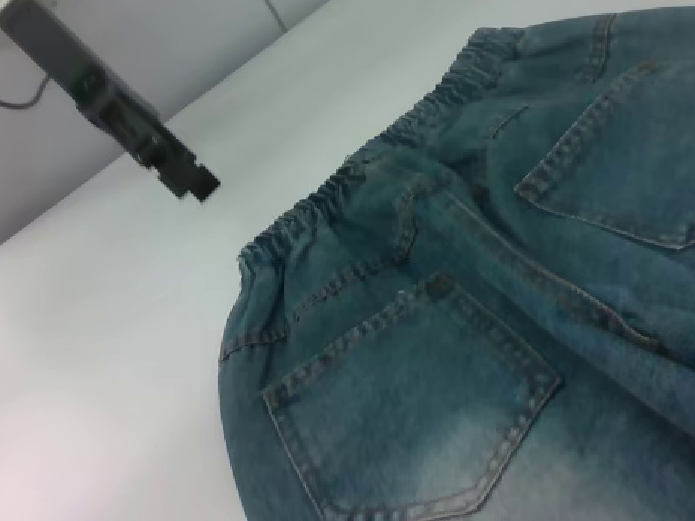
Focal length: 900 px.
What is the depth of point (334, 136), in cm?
72.7
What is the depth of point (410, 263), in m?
0.520
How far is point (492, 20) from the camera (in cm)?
74.5
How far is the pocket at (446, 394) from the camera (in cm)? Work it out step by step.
True size ≈ 12.2 cm
Opposite edges: (308, 494), (522, 341)
Apparent size = √((522 - 308)² + (494 - 341)²) = 263 px
Distance from the camera = focal length × true size / apparent size = 900 × 12.2 / 263 = 41.7 cm
